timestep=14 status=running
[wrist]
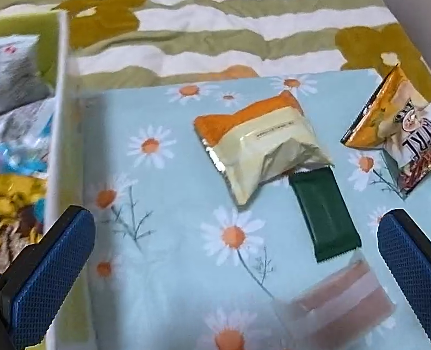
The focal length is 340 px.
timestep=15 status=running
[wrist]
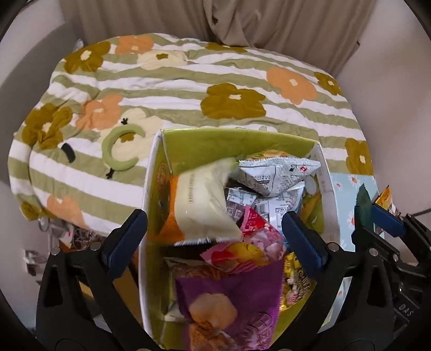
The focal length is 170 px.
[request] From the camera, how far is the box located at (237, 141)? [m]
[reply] 0.239 meters.
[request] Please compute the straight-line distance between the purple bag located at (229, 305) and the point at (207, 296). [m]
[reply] 0.021 meters.
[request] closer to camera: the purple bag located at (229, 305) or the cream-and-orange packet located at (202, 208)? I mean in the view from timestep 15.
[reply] The purple bag.
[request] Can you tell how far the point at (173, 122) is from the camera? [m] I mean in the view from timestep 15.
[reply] 0.599 meters.
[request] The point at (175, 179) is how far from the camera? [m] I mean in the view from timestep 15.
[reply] 0.207 meters.
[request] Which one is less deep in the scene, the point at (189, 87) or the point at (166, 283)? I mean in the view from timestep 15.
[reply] The point at (166, 283).
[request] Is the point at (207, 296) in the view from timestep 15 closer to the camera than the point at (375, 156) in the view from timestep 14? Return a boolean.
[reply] True
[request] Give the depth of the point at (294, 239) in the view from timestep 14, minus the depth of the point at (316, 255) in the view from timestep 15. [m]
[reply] 0.261 meters.
